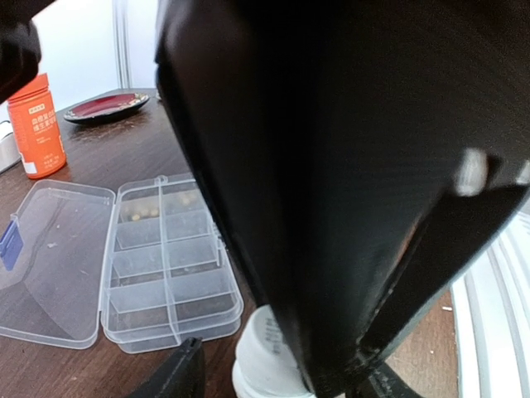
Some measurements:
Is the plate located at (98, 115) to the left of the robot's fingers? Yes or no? Yes.
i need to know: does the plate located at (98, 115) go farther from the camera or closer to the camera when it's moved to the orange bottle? Closer.
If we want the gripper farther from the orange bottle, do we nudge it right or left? Right.
